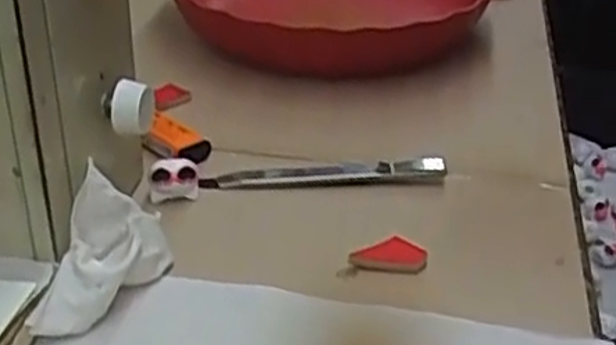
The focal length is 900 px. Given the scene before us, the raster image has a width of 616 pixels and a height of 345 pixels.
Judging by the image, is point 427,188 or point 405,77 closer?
point 427,188

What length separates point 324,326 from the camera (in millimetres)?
388

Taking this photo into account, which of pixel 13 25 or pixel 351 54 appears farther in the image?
pixel 351 54

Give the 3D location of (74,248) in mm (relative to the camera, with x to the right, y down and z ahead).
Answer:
(-100, 32, 390)

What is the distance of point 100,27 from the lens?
40.5 cm

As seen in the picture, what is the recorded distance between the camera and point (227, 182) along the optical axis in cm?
47.9

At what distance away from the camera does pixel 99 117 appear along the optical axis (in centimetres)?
42.3

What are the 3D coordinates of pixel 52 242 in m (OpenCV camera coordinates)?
(-0.109, 0.030, 0.388)

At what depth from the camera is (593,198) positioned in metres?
0.880

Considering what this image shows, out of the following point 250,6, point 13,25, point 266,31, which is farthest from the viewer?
point 250,6

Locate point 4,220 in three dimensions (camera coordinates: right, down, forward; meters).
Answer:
(-0.127, 0.020, 0.382)

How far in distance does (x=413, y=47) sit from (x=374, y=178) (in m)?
0.123

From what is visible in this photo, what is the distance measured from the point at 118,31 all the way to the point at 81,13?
0.124 ft

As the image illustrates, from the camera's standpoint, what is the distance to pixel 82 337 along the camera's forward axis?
1.265ft

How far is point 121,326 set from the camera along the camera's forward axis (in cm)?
39.3

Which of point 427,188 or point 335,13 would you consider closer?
point 427,188

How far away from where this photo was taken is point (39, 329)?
0.377 metres

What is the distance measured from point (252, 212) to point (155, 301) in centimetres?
9.2

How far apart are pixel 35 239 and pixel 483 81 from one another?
34.4cm

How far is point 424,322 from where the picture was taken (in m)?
0.393

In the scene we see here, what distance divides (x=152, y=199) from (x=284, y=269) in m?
0.081

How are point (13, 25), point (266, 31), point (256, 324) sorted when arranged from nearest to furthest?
point (13, 25)
point (256, 324)
point (266, 31)

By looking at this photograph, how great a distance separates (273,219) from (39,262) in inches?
5.23
